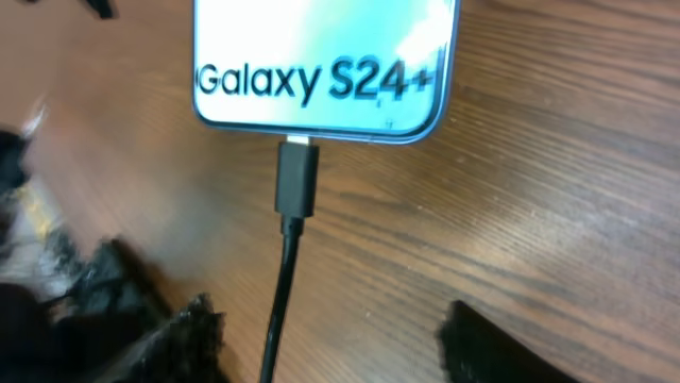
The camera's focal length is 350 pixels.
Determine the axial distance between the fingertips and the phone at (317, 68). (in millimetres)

13

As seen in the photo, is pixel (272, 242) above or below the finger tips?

above

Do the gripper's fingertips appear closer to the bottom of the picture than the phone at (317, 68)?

yes

